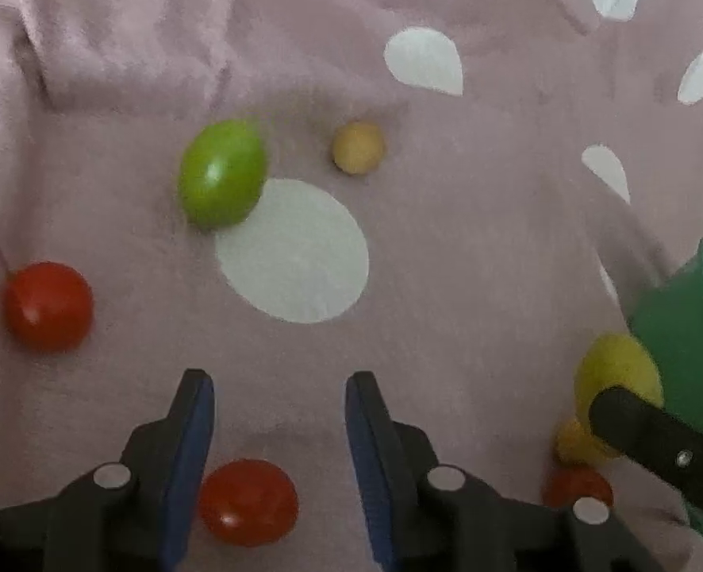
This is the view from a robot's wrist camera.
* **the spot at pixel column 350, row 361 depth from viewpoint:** 18.8 cm
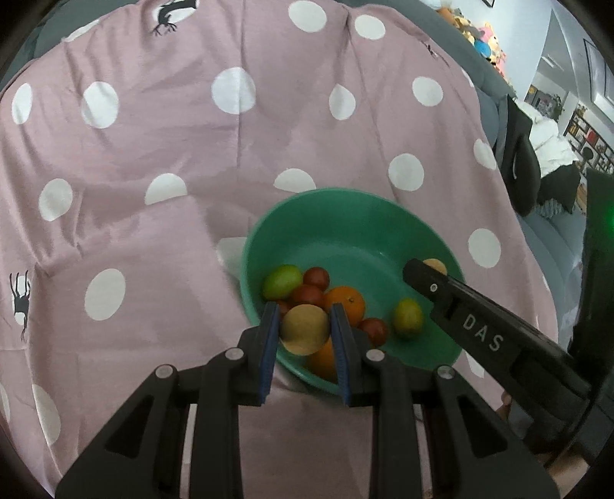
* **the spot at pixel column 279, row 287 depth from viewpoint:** 21.6 cm
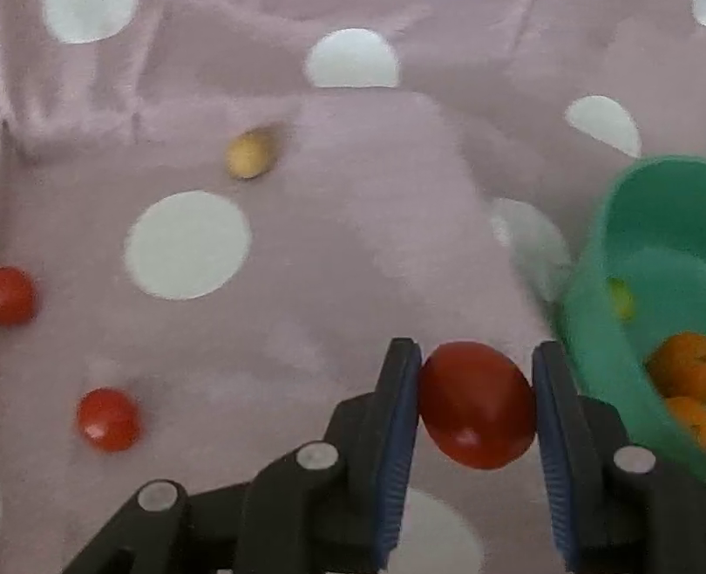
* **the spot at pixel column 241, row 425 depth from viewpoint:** 23.1 cm
